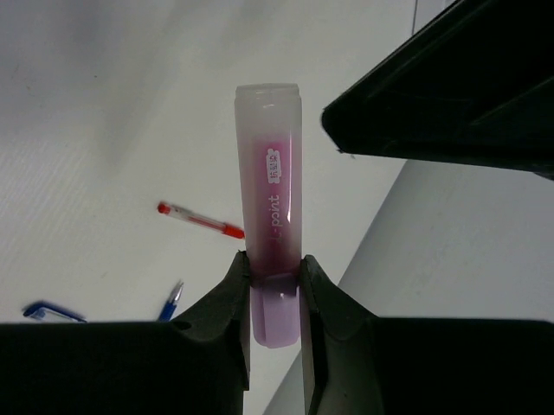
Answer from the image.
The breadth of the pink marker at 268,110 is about 2 cm.
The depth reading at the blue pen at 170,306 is 35 cm.
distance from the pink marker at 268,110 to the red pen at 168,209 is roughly 21 cm
